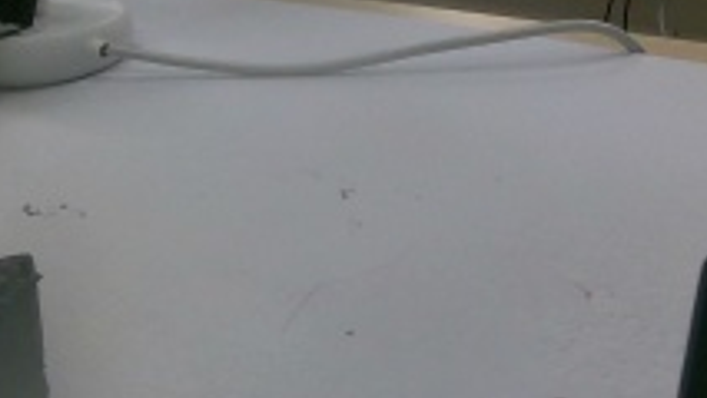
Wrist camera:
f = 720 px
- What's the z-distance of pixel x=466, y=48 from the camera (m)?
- 0.425 m, roughly.
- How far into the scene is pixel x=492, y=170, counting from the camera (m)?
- Around 0.308 m.
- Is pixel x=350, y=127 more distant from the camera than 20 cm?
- yes
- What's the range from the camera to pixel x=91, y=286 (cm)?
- It's 24.1 cm away.
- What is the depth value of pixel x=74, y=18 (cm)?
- Maybe 43.7 cm.
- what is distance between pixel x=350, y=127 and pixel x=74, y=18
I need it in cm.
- I'd say 20.5 cm.
